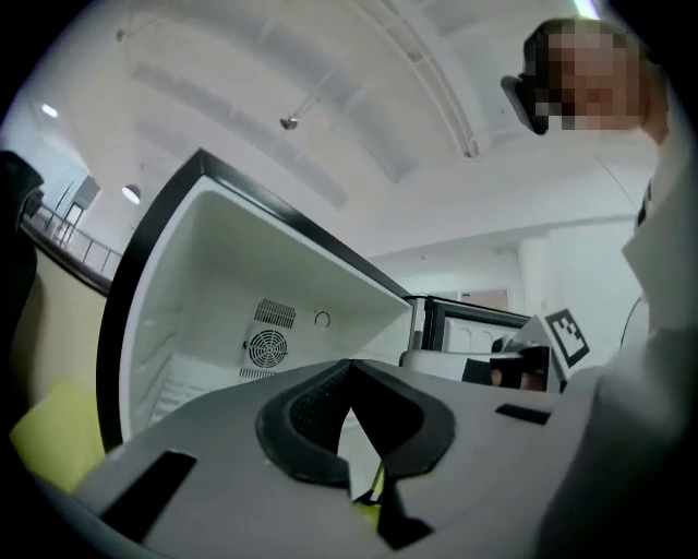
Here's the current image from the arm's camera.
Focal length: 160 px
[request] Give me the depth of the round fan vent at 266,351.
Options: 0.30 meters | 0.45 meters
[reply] 0.30 meters
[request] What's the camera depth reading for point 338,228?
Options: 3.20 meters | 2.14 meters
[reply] 3.20 meters
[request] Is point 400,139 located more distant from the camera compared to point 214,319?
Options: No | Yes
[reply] Yes
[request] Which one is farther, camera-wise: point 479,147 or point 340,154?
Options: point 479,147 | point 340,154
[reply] point 340,154
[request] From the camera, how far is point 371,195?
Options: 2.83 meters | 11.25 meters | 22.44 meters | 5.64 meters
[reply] 2.83 meters
